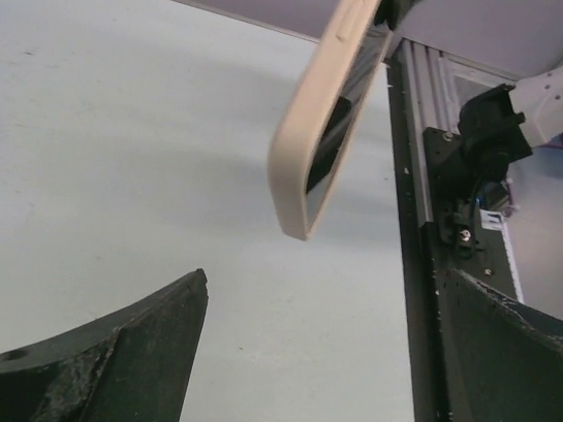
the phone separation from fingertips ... 2.2 inches.
